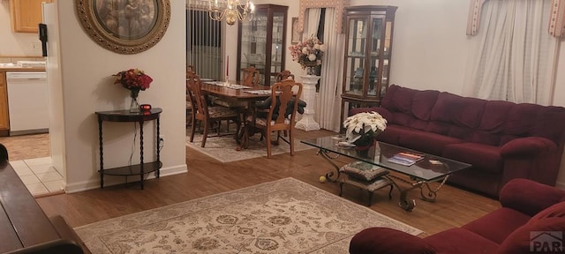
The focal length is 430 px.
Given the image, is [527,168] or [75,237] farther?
[527,168]

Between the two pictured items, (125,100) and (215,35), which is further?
(215,35)

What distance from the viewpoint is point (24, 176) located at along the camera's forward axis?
4250mm

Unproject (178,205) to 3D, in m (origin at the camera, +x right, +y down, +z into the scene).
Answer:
(-0.87, 0.66, 3.63)

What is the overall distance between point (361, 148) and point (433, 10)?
2556mm

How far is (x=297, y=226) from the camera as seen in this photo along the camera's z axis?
3.30 meters

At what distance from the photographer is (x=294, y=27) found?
7.58m

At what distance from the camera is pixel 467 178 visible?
4324 mm

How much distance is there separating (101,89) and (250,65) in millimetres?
4575

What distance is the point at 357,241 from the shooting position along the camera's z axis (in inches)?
75.1

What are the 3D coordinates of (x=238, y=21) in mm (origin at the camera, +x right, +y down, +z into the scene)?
(-844, -2038, 8336)

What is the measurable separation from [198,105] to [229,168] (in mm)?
1359

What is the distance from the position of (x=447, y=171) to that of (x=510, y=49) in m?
2.11

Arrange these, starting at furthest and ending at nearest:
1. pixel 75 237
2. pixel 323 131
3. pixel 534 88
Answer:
pixel 323 131, pixel 534 88, pixel 75 237

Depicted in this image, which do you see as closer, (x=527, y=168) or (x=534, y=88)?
(x=527, y=168)

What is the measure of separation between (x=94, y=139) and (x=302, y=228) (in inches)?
82.5

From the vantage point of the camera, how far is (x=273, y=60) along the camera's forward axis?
26.0 ft

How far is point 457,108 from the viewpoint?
195 inches

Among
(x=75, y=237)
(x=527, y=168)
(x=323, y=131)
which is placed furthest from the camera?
(x=323, y=131)

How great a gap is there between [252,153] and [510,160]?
2.88 metres

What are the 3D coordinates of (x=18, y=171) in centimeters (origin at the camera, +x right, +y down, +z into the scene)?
(-271, 46, 442)

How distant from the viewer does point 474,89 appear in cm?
513

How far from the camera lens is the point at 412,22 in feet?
19.0
